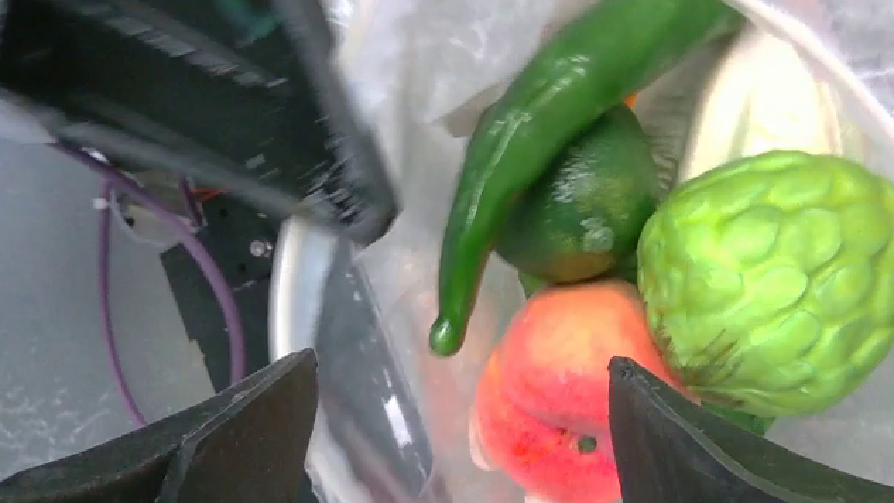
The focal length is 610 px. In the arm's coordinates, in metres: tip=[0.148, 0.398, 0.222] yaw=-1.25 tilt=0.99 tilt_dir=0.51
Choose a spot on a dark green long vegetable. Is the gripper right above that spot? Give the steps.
Dark green long vegetable: at (657, 17)
Going straight down, the gripper lands at: (507, 363)
Gap right in the picture ≈ 0.049 m
Gap up in the picture ≈ 0.097 m
Picture right, in the arm's axes = (cos(yaw), sin(yaw)) = (cos(-1.25), sin(-1.25)) = (0.315, -0.949)
Picture up, in the arm's axes = (-sin(yaw), cos(yaw)) = (0.949, 0.315)
Move = gap right × picture right + gap up × picture up = 0.049 × (0.315, -0.949) + 0.097 × (0.949, 0.315) = (0.107, -0.016) m
New position = tip + move = (0.148, 0.398) + (0.107, -0.016) = (0.255, 0.382) m
Length of the move = √(0.107² + (-0.016)²) = 0.108 m
Lined up (within 0.02 m)? 0.108 ≥ 0.02, so no
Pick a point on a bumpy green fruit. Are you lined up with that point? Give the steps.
Bumpy green fruit: at (777, 252)
Going straight down, the gripper lands at: (507, 363)
Gap right in the picture ≈ 0.076 m
Gap up in the picture ≈ 0.029 m
Picture right, in the arm's axes = (cos(yaw), sin(yaw)) = (cos(-1.25), sin(-1.25)) = (0.315, -0.949)
Picture up, in the arm's axes = (-sin(yaw), cos(yaw)) = (0.949, 0.315)
Move = gap right × picture right + gap up × picture up = 0.076 × (0.315, -0.949) + 0.029 × (0.949, 0.315) = (0.051, -0.063) m
New position = tip + move = (0.148, 0.398) + (0.051, -0.063) = (0.199, 0.335) m
Length of the move = √(0.051² + (-0.063)²) = 0.081 m
Lined up (within 0.02 m)? 0.081 ≥ 0.02, so no
